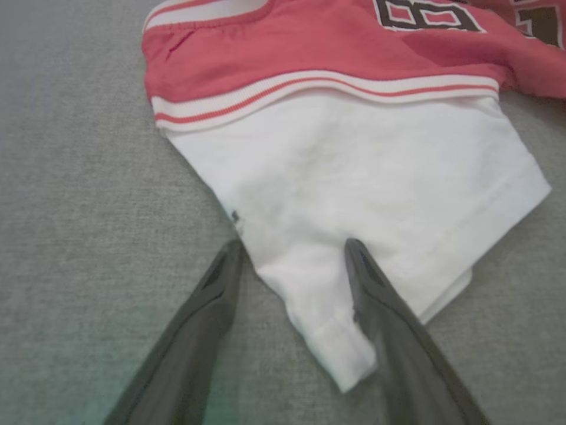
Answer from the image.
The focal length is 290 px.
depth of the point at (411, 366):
61 millimetres.
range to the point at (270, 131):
118 millimetres.
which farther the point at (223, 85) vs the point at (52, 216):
The point at (223, 85).
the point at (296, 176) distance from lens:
109 millimetres.
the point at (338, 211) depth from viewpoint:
107 millimetres.
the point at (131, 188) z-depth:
109 millimetres.
